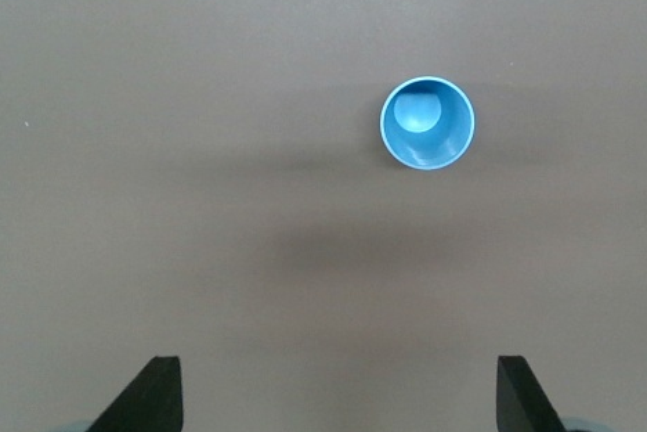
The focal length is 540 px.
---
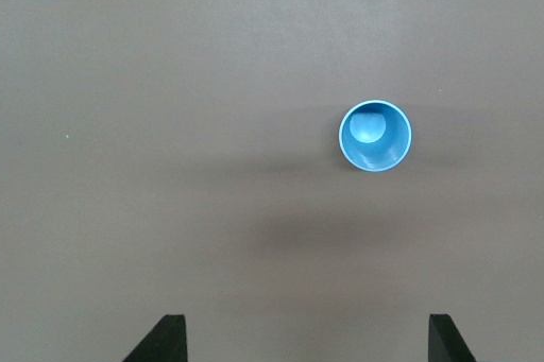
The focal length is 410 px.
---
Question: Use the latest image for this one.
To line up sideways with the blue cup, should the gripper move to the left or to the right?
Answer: right

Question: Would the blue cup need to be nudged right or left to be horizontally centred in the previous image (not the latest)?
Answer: left

